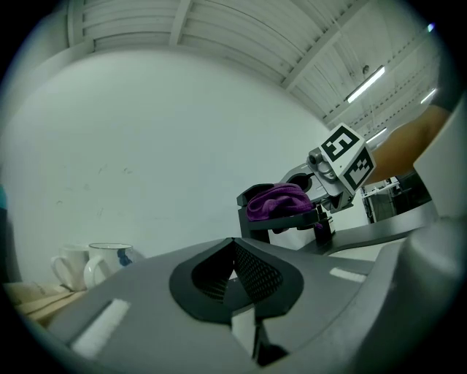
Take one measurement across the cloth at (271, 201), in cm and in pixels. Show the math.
True size ~ 9.9 cm
Opposite edges: (246, 205), (307, 196)
Size in the image = sqrt((307 - 246)**2 + (205 - 196)**2) = 62 px
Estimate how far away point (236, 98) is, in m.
0.518
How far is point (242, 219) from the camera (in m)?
0.215
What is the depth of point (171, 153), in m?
0.255
